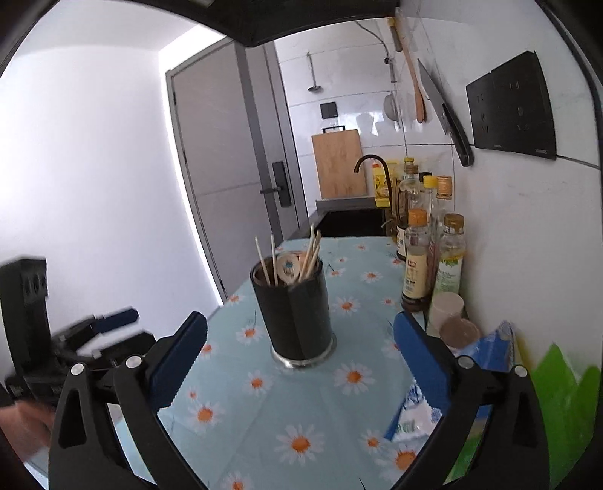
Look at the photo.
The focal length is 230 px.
Compared to the point at (280, 278), how much farther from the lens is the point at (330, 208), in cm?
87.9cm more distance.
Pick the nearer of the point at (323, 104) and the point at (425, 231).
The point at (425, 231) is closer to the camera.
How far apart, point to point, are the point at (466, 176) and the point at (354, 179), in cm?
Around 91.8cm, point to point.
please estimate depth for the point at (466, 176)
[cm]
Around 29.3cm.
From where this photo was taken, how far away is the point at (167, 296), in cm?
The depth is 149.3cm.
Estimate how far the point at (167, 296) lies from the point at (425, 231) in the physical scene. [cm]
Straight line: 168.8cm.
Camera-to-point at (354, 179) range, in cm?
It's roughly 117.5cm from the lens.
